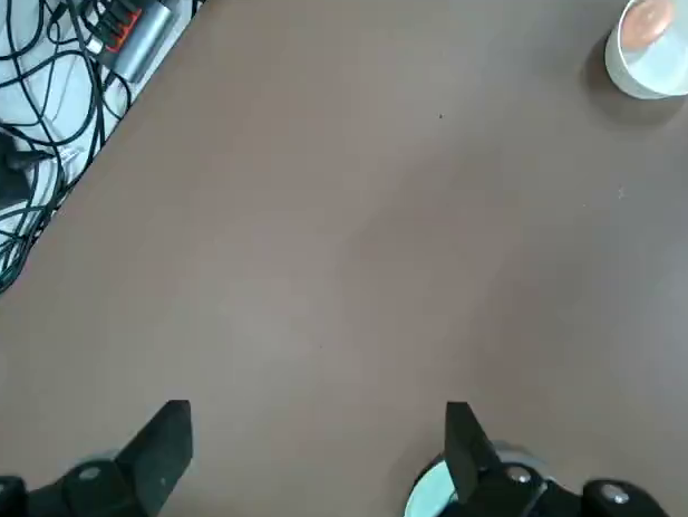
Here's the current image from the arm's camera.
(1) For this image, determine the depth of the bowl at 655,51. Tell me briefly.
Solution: 48.1 centimetres from the camera.
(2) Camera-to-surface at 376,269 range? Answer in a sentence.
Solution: It's roughly 51.1 centimetres from the lens.
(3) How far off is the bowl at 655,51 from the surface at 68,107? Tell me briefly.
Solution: Best guess: 67.7 centimetres.
